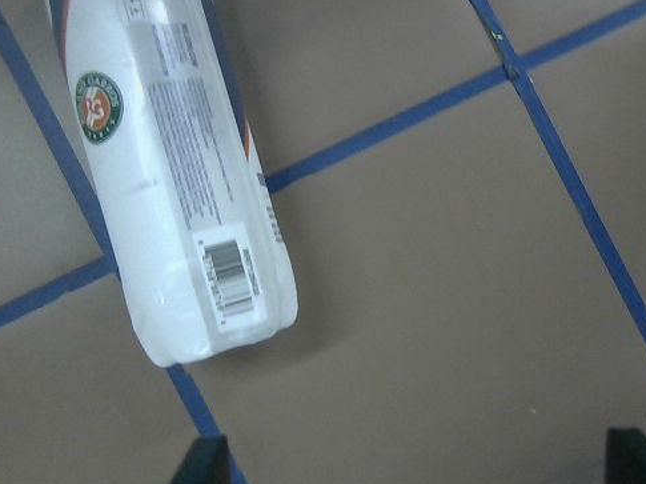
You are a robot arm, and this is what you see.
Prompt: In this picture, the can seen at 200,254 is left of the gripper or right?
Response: Left!

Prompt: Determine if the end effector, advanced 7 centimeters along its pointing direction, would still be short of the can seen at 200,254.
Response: Yes

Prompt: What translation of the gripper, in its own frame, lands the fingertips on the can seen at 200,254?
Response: 8.2 centimeters to the left; 3.5 centimeters up; 10.0 centimeters forward

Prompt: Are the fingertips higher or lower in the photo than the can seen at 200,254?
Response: Lower

